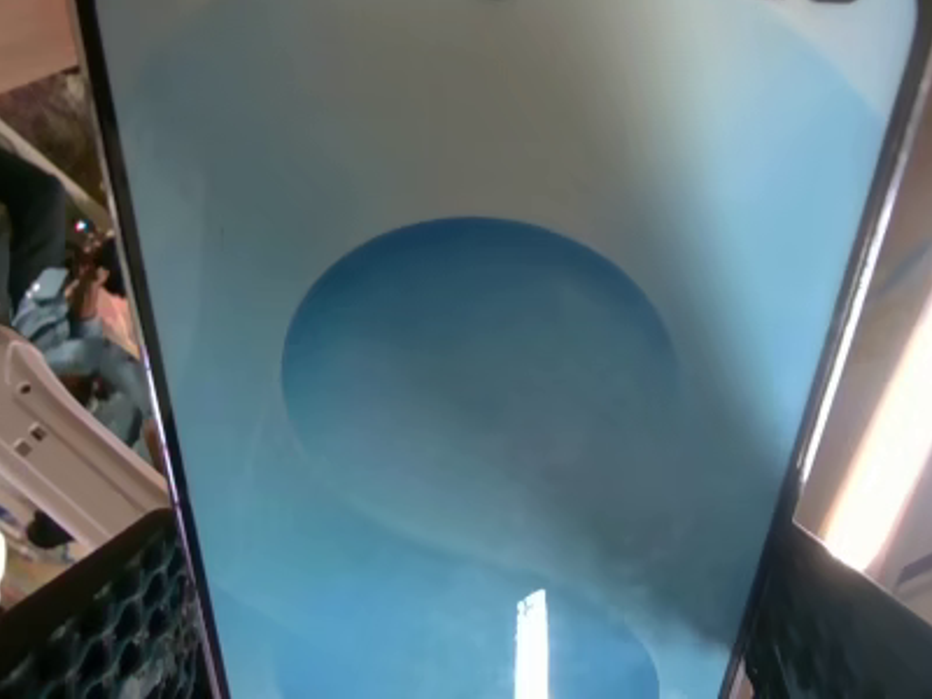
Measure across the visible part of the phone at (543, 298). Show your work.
Physical size ≈ 7.1 cm
Opposite edges: (133, 298), (858, 298)
Apparent size = 858 - 133 = 725 px
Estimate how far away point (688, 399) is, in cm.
7.8
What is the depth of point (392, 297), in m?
0.074
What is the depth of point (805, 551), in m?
0.081
